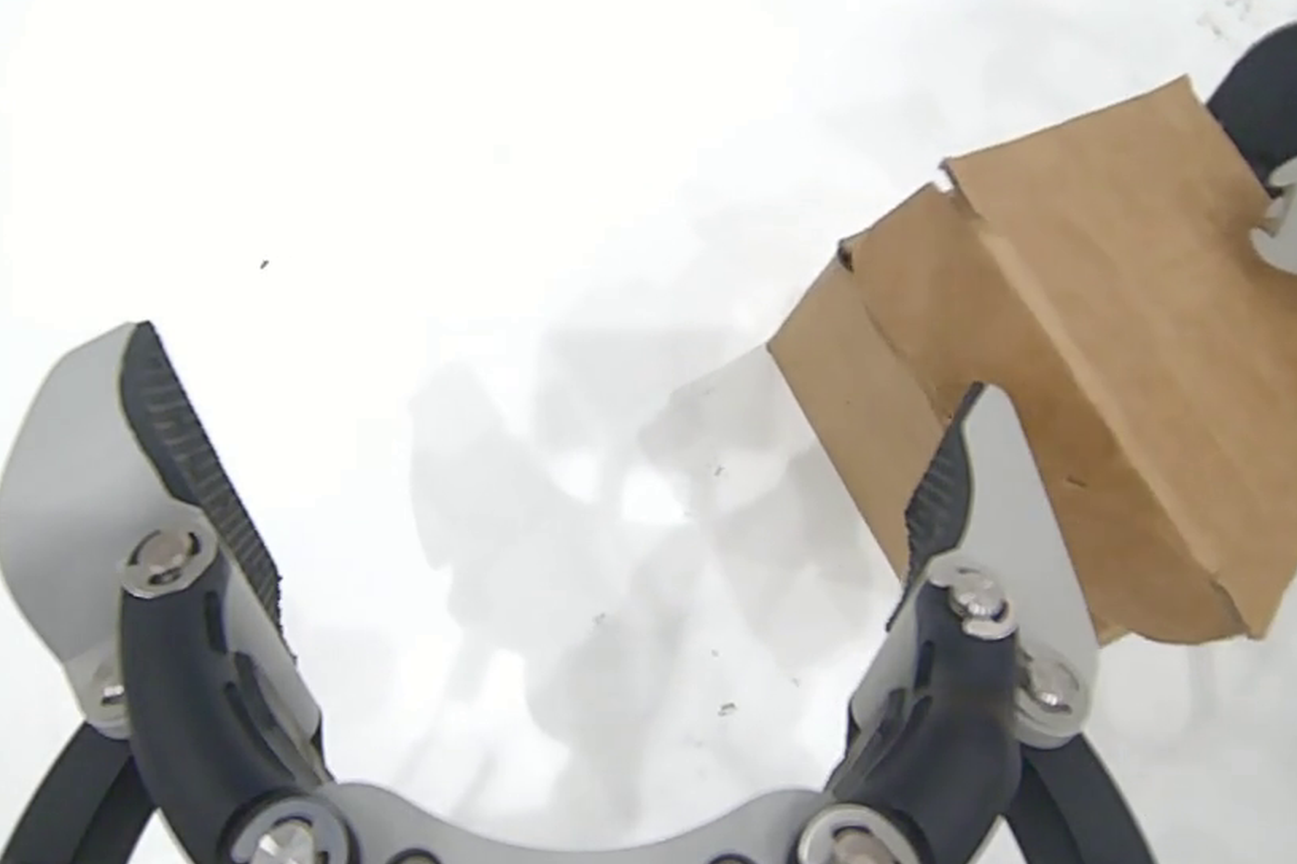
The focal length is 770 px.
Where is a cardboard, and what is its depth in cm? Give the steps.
Position in the image: (1207, 409)
Edges: (950, 188), (1253, 636)
Span in the image = √((1253 - 950)² + (636 - 188)²) = 541 px
True span ≈ 8.3 cm
Distance from the camera = focal length × true span / span in the image = 770 × 8.3 / 541 = 11.8 cm
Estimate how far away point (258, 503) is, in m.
0.226
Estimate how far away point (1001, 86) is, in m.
0.236
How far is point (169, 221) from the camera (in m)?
0.249
